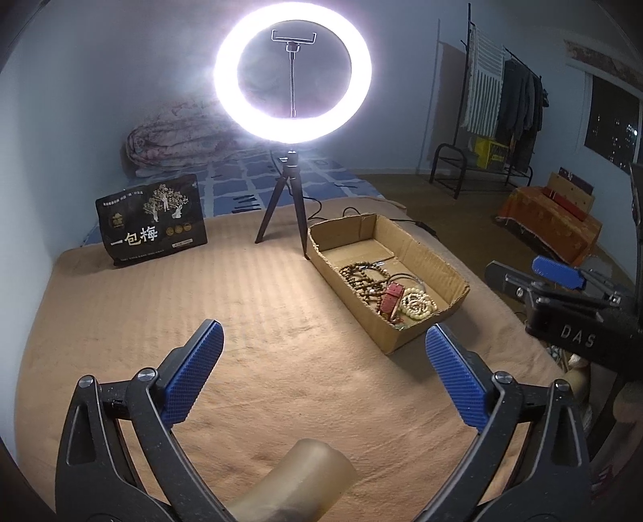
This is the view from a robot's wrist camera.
Quick one: depth of the black printed bag located at [152, 221]?
1. 274 mm
2. 627 mm
3. 181 mm
4. 414 mm
4. 414 mm
Which is nearer in depth, the spot at [395, 378] or the spot at [259, 227]?
1. the spot at [395, 378]
2. the spot at [259, 227]
1. the spot at [395, 378]
is the camera less than 1900 mm away from the spot at [516, 220]
1. No
2. Yes
2. Yes
Distance between the black printed bag located at [152, 221] and the spot at [516, 220] please
1. 1855 mm
2. 880 mm
1. 1855 mm
is the spot at [335, 214] behind the spot at [289, 176] depth-wise
1. Yes
2. No
1. Yes
